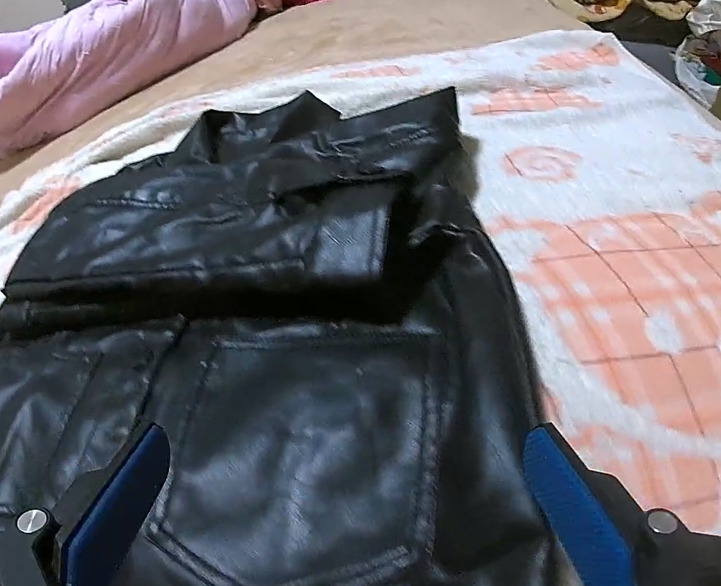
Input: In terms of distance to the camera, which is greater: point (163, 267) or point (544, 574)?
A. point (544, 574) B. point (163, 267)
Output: B.
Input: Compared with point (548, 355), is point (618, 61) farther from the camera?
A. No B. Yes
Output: B.
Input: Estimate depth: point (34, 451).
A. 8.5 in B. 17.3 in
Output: A.
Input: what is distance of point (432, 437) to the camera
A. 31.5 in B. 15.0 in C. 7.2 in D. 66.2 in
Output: C.
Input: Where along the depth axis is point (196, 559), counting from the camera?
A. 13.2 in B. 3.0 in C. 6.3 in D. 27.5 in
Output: C.
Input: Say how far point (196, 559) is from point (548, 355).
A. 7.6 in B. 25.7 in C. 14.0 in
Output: A.
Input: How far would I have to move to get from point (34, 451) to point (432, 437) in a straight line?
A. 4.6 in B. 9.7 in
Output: B.
